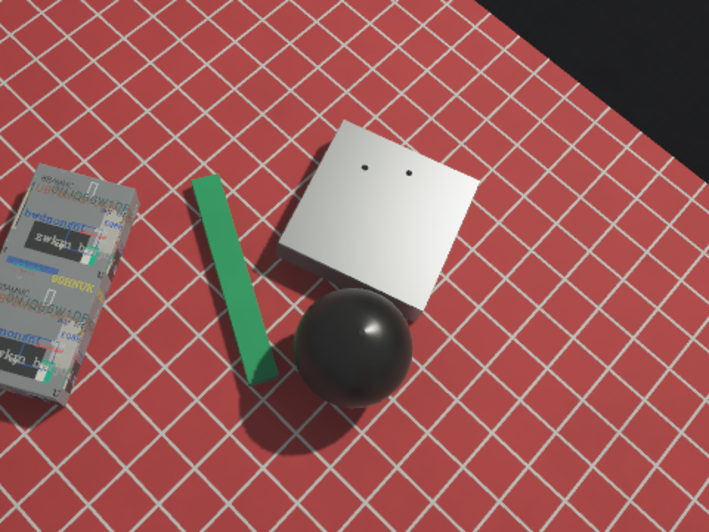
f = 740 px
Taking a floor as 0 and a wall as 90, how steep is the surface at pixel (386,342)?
25°
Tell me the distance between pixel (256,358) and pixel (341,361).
7 centimetres
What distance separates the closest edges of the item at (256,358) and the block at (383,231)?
2 centimetres
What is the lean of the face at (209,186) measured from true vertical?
90°
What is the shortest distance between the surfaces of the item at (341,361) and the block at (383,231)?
1 centimetre
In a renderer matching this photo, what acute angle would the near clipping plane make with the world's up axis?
68°
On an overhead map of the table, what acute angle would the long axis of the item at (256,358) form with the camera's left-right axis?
71°
